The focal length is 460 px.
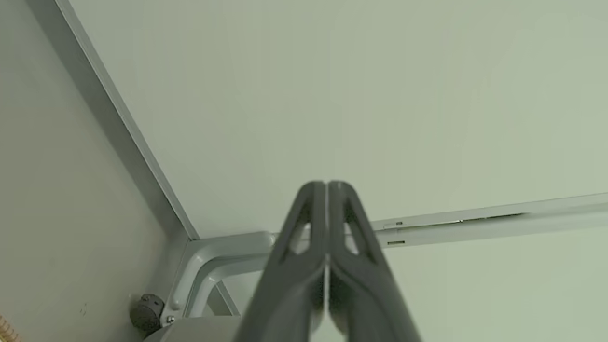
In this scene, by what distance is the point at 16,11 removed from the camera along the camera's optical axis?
2.098 feet

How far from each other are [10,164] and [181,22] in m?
0.29

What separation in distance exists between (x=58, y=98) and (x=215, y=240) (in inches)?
15.23

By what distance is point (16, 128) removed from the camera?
24.13 inches

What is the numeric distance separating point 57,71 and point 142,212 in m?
0.30

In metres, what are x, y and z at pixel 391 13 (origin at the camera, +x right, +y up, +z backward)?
(0.119, 0.214, -0.617)

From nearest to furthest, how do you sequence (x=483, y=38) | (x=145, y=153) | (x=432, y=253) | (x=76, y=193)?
1. (x=483, y=38)
2. (x=76, y=193)
3. (x=145, y=153)
4. (x=432, y=253)

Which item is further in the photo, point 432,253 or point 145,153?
point 432,253

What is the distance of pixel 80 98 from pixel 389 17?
19.87 inches

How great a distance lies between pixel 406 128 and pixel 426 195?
5.97 inches

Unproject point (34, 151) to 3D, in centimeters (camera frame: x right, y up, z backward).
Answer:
(-37.4, 2.7, -63.5)

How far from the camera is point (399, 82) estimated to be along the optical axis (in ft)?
2.24

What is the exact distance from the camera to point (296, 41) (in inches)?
25.67

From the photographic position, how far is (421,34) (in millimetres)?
633

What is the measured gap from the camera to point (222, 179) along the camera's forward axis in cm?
82.3

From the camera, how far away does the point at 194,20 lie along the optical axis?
0.64 m

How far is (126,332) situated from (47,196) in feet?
0.90

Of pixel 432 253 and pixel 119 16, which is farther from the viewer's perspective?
pixel 432 253

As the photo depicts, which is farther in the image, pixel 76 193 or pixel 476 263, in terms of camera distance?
pixel 476 263

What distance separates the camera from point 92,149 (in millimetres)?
761

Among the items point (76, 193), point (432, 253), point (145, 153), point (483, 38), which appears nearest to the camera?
point (483, 38)

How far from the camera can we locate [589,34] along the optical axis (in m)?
0.61

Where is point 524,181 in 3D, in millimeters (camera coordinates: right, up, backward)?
(382, -18, -780)
